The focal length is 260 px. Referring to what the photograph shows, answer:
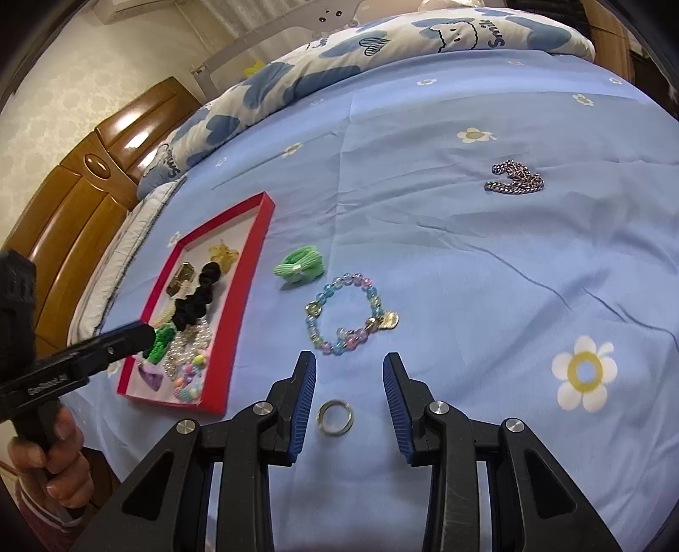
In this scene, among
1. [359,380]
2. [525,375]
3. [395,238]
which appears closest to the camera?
[525,375]

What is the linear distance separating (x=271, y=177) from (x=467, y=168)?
0.314m

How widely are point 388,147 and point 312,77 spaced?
0.593 meters

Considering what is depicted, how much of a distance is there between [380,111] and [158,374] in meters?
0.534

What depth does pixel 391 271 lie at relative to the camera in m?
0.200

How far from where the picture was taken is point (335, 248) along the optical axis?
0.796ft

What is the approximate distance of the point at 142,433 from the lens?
204mm

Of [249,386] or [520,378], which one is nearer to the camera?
[520,378]

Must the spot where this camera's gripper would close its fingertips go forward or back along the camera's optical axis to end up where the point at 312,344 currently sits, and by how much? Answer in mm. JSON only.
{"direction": "forward", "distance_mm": 62}

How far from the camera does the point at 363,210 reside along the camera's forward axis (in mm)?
258

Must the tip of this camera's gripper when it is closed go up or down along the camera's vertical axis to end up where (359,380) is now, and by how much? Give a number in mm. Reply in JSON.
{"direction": "down", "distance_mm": 20}

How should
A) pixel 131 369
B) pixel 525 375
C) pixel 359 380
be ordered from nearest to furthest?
1. pixel 525 375
2. pixel 359 380
3. pixel 131 369

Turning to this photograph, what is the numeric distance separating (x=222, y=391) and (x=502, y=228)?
10.33 inches

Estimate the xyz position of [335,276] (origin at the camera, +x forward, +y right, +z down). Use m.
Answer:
(0.221, -0.008, -0.013)

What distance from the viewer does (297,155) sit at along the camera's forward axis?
41.3 cm

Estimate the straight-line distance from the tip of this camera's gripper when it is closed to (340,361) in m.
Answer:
0.046

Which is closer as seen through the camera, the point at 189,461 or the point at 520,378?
the point at 189,461

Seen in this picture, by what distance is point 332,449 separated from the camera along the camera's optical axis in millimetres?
138

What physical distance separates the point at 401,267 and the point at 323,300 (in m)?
0.067

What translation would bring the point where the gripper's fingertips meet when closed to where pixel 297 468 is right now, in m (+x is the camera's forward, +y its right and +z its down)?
(0.007, -0.031, 0.075)

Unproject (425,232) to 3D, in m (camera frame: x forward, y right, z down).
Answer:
(0.208, 0.067, -0.049)

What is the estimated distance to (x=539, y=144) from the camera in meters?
0.209

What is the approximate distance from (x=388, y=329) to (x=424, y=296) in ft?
0.111

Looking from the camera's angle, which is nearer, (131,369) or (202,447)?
(202,447)

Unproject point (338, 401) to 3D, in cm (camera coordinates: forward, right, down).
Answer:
(15.5, -0.4, 6.9)

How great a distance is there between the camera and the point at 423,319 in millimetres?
167

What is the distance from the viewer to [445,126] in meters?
0.291
